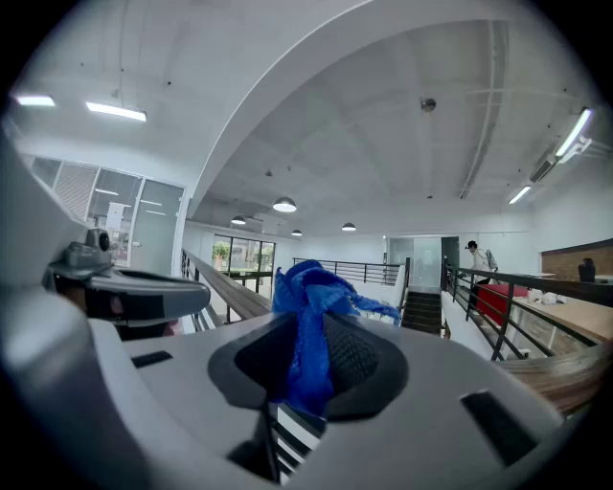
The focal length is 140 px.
the point at (303,227) distance to camera ... 816 cm
the point at (360,241) distance to camera ... 688 cm
the point at (329,111) distance to camera ... 205 cm
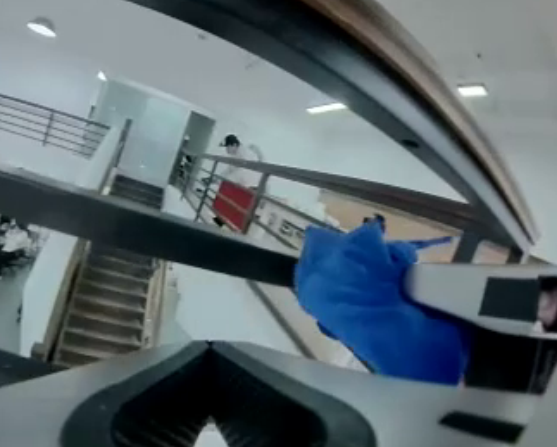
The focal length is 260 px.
the point at (119,258) distance to camera ... 400 cm
the point at (311,164) distance to camera ... 752 cm
the point at (118,111) distance to camera ... 601 cm
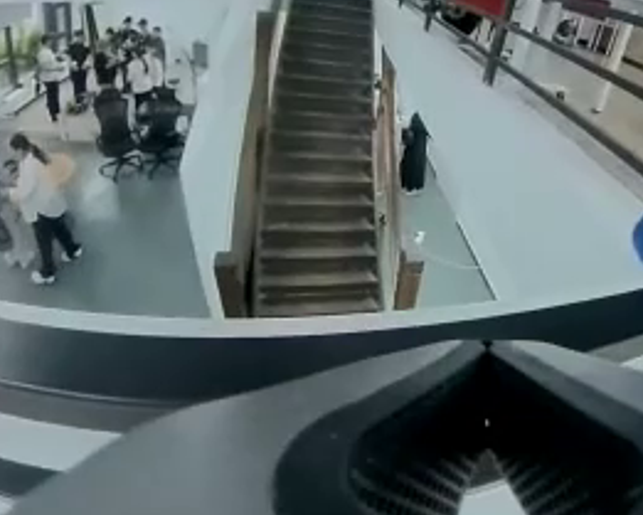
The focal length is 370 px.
the point at (437,30) distance to camera ... 251 cm
the point at (523,186) distance to camera ... 114 cm
the point at (360,198) distance to camera ... 419 cm
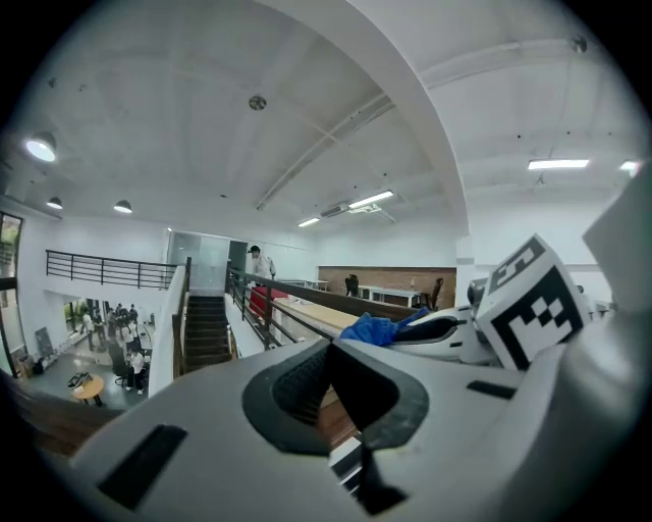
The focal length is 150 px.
the point at (400,244) distance to camera ... 427 cm
the point at (193,331) distance to camera ... 325 cm
the point at (349,188) distance to camera ... 387 cm
